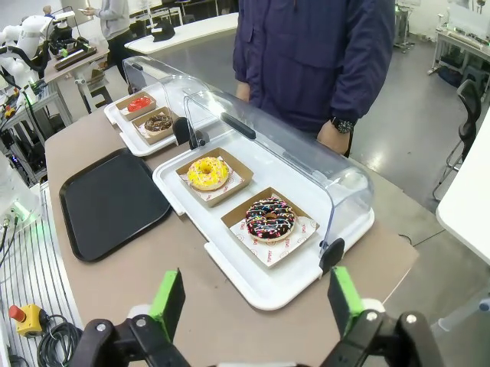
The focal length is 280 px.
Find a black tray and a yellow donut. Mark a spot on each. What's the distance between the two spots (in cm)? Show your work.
Black tray: at (111, 200), depth ~ 64.4 cm
Yellow donut: at (208, 172), depth ~ 63.6 cm
Gap in the image plane ~ 26.3 cm
Depth gap = 64.4 - 63.6 = 0.8 cm
Straight-line distance = sqrt(gap in the image plane**2 + depth gap**2) = sqrt(26.3**2 + 0.8**2) = 26.3 cm
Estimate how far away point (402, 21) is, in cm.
333.0
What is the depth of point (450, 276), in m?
1.13
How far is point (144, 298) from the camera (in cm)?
45.7
